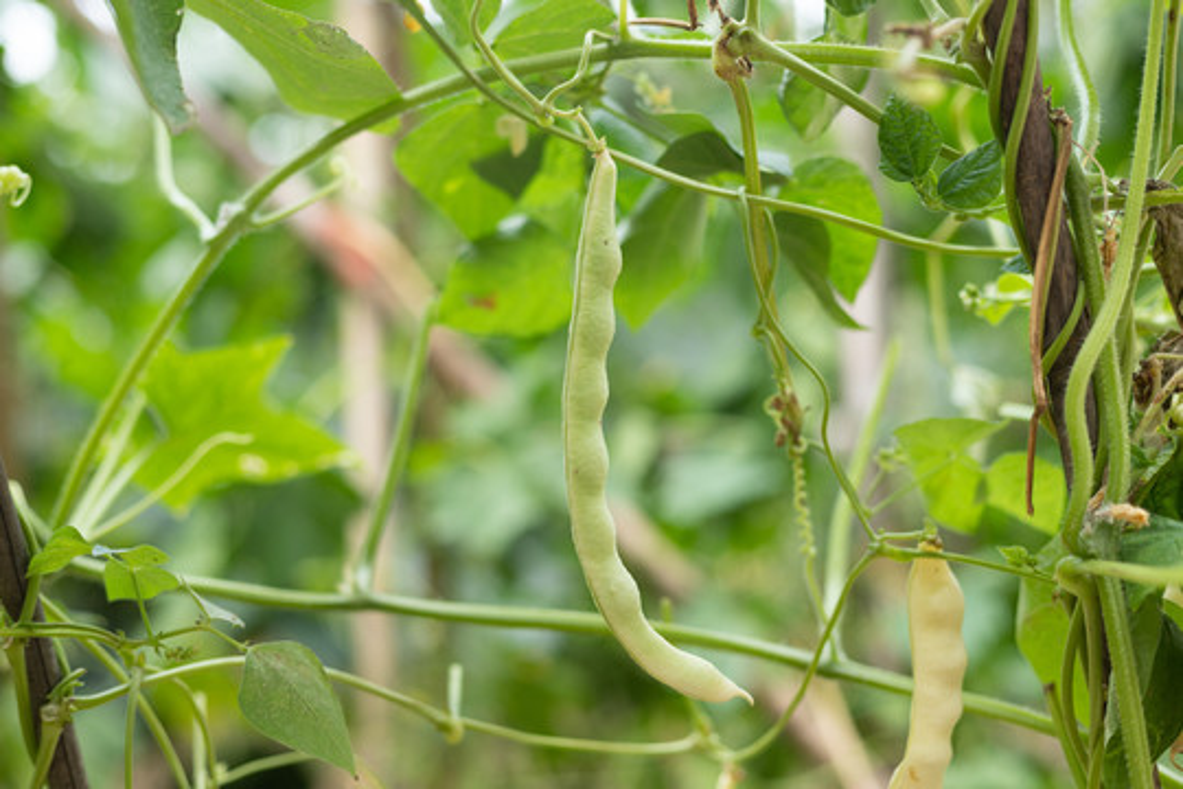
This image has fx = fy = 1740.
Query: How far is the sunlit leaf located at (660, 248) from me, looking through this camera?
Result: 20.8 inches
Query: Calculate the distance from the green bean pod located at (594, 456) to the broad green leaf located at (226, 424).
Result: 11.0 inches
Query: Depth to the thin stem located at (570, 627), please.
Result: 18.9 inches
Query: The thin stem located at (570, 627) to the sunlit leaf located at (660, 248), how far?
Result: 4.8 inches
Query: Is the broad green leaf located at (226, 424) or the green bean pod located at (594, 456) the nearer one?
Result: the green bean pod
